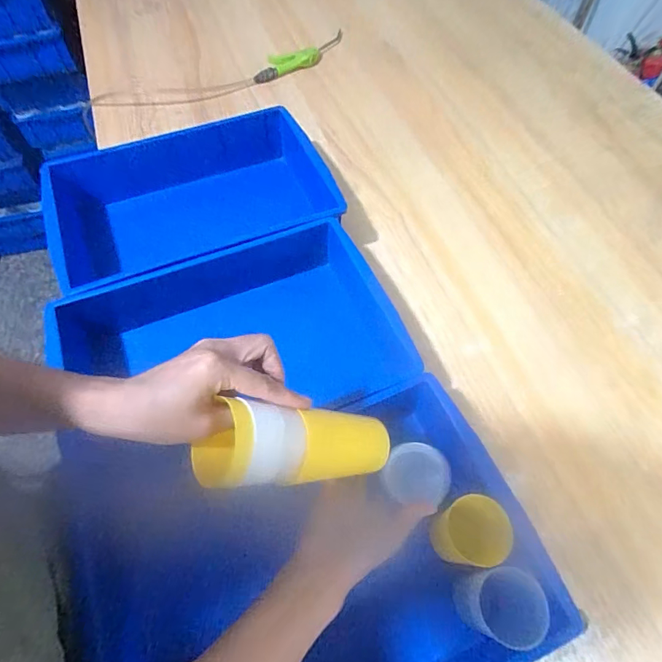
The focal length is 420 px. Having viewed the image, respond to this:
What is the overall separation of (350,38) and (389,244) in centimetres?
61.5

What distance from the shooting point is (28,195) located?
1356 mm

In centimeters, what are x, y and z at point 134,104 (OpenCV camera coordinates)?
(-40.3, -46.4, 86.7)

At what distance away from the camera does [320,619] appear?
325mm

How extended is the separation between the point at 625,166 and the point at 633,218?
0.495 feet

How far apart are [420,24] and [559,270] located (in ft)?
2.398

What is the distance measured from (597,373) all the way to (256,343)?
20.65 inches

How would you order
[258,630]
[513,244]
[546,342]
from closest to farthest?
1. [258,630]
2. [546,342]
3. [513,244]

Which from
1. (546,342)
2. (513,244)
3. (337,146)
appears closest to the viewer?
(546,342)

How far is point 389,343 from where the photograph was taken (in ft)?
1.936

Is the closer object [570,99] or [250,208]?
[250,208]

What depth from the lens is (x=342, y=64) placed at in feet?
3.261

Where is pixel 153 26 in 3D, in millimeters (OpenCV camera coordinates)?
(-442, -760, 1057)

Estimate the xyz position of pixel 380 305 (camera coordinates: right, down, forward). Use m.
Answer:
(0.069, -0.036, 0.592)

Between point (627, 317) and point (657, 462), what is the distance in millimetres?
217

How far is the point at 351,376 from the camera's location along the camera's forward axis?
628 millimetres

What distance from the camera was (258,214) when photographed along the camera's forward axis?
0.736m

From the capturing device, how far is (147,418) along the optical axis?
0.952 feet

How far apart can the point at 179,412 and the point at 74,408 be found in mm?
72

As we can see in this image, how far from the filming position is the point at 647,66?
1659 mm

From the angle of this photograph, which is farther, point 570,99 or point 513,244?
point 570,99

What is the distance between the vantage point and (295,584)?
1.114ft

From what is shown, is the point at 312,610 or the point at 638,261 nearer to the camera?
the point at 312,610
